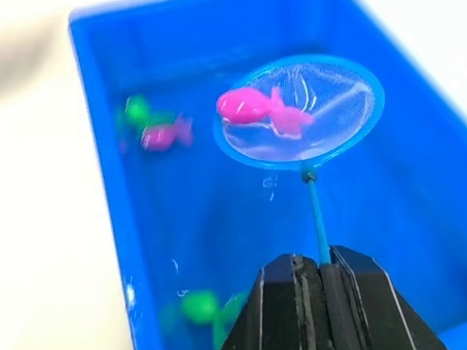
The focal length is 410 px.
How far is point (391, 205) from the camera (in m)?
0.246
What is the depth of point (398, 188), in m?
0.252
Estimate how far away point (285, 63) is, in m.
0.197
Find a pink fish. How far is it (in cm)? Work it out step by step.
Pixel: (245, 105)
Edge pixels: (219, 97), (312, 118)
Apparent size = √((312 - 219)² + (118 - 97)²) = 95 px
Real size ≈ 4.5 cm
Depth = focal length × real size / apparent size = 410 × 4.5 / 95 = 19.4 cm
